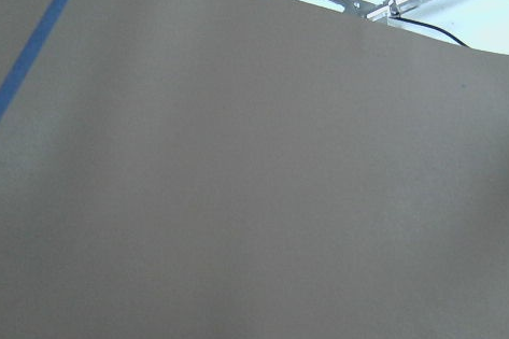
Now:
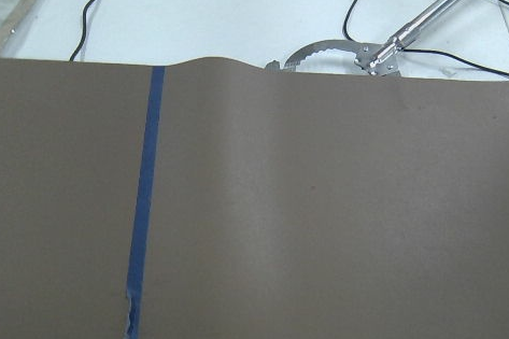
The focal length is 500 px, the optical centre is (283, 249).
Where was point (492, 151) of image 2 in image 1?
[448, 118]
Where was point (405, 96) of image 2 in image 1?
[366, 38]
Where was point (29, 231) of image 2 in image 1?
out of view
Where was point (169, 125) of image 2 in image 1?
[80, 3]
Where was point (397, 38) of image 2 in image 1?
[394, 1]
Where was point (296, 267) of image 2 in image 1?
[170, 185]
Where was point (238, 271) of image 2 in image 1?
[98, 173]
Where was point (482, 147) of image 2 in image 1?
[438, 112]
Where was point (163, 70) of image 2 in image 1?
out of view
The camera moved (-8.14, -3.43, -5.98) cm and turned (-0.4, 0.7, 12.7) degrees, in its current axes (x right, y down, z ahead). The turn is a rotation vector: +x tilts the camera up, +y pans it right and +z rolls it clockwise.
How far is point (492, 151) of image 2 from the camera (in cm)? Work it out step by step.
Same point in image 1: (448, 118)
Lens distortion: small
Corrected for the turn = (448, 118) rotated by (0.4, -0.7, -12.7) degrees = (409, 82)
Disparity in x = 409 - 492 = -83 px
Pixels from centre = 409 - 283 = 126 px
Depth = (focal length × move right - pixels from centre × move ahead) / disparity = (500 × (-8.14) - 126 × (-5.98)) / (-83) = (-4070 - (-753.48)) / (-83) = -3316.52 / (-83) = 40.0 cm
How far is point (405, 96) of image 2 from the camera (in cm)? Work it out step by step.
Same point in image 1: (366, 38)
Lens distortion: small
Corrected for the turn = (366, 38) rotated by (0.4, -0.7, -12.7) degrees = (311, 22)
Disparity in x = 311 - 405 = -94 px
Pixels from centre = 311 - 283 = 28 px
Depth = (focal length × move right - pixels from centre × move ahead) / disparity = (500 × (-8.14) - 28 × (-5.98)) / (-94) = (-4070 - (-167.44)) / (-94) = -3902.56 / (-94) = 41.5 cm
